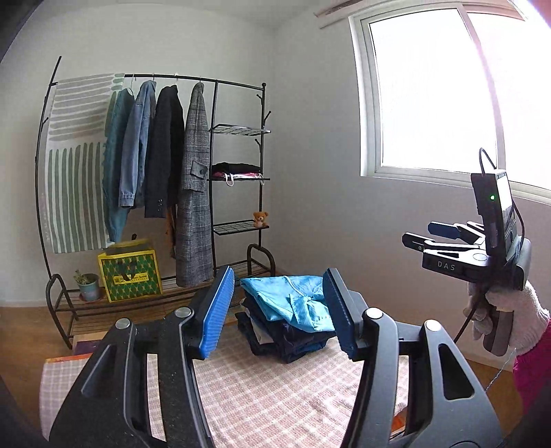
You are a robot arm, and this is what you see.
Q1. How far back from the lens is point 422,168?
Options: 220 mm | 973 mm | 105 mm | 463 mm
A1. 973 mm

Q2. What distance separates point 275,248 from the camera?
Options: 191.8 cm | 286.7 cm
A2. 191.8 cm

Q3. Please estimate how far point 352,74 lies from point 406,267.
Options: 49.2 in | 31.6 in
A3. 49.2 in

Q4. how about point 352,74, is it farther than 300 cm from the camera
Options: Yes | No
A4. No

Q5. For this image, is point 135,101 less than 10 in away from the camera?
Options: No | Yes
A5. No

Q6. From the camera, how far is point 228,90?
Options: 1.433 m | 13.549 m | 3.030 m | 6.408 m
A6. 1.433 m

